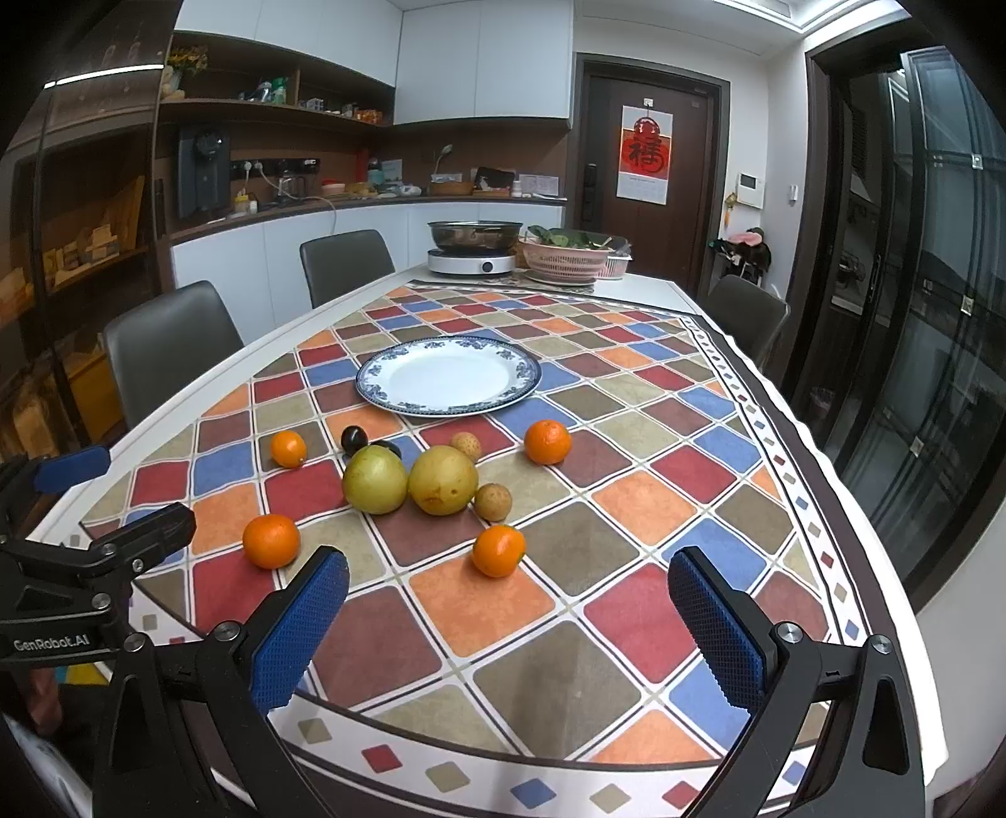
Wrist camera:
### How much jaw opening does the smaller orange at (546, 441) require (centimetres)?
3.9

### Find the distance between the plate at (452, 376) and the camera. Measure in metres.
0.460

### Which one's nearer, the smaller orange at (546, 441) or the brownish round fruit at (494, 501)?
brownish round fruit

